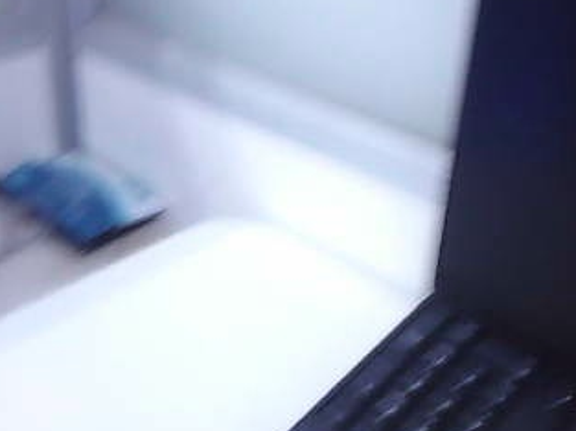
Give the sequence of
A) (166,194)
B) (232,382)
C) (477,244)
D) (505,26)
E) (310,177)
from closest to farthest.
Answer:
(505,26) < (477,244) < (232,382) < (310,177) < (166,194)

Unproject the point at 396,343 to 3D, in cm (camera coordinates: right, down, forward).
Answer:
(6.2, 7.3, 47.2)

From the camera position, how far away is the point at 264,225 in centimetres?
65.3

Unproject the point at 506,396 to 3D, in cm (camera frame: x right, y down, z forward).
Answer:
(11.3, 9.4, 42.8)

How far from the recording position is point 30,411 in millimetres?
472

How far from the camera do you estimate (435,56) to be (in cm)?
52.2

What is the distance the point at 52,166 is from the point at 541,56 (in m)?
0.542

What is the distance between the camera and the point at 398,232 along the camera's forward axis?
57.1 cm

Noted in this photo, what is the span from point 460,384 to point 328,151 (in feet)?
0.704

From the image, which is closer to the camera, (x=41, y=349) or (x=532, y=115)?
(x=532, y=115)

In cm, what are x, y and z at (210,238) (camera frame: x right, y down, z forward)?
(-5.8, 1.7, 63.4)

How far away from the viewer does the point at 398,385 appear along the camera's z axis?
447 mm

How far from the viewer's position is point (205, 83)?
0.665m

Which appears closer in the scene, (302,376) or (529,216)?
(529,216)

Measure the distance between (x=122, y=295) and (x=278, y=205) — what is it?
145 mm

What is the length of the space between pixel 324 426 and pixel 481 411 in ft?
0.267

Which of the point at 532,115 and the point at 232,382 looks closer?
the point at 532,115

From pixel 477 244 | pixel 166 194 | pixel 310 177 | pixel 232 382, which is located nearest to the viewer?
pixel 477 244

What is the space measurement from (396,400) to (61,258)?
373mm

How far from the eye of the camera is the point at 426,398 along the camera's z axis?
43.8cm

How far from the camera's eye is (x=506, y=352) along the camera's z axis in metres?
0.450

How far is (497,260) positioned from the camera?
0.420 m

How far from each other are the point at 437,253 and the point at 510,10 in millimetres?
139
